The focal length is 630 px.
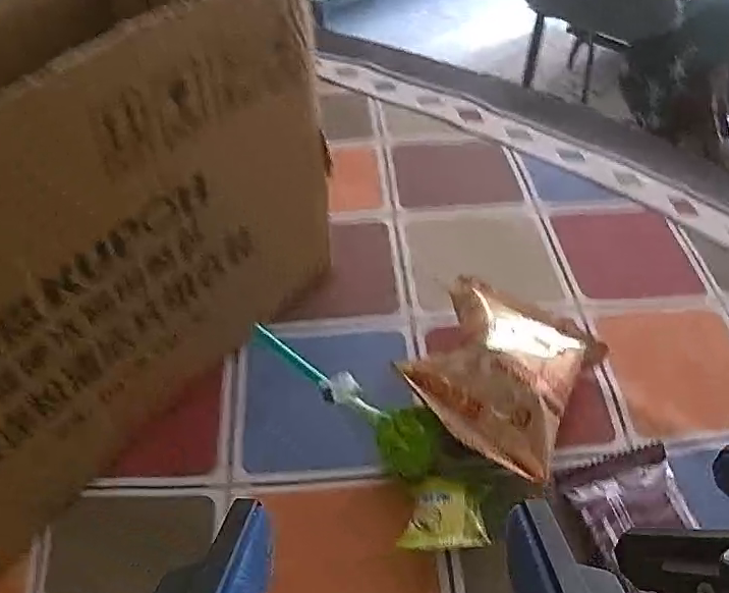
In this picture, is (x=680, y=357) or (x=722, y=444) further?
(x=680, y=357)

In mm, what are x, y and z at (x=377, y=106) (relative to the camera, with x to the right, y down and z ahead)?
(8, -130, 414)

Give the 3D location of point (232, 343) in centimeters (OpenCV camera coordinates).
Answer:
(-5.5, 1.9, 25.8)

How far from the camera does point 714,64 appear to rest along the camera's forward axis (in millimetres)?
508

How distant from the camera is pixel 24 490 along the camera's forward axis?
0.624 ft

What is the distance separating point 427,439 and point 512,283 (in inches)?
4.27

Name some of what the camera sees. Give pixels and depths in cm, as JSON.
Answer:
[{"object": "small yellow-green sachet", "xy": [443, 517], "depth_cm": 18.6}, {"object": "open brown cardboard box", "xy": [10, 294], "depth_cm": 15.9}, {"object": "teal stick", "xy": [387, 428], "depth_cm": 21.0}]

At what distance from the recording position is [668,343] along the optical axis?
9.98 inches

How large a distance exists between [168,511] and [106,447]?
0.034 metres

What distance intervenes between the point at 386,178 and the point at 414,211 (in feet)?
0.114

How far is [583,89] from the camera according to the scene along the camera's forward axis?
1867 millimetres

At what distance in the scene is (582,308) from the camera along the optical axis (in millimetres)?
272

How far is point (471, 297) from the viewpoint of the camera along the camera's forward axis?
9.41 inches

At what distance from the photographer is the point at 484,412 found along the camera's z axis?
20.1cm

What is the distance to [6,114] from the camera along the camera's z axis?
134mm

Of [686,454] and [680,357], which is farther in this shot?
[680,357]

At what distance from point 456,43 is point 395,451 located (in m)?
2.338

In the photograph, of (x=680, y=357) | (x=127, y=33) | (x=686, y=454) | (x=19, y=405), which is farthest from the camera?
(x=680, y=357)
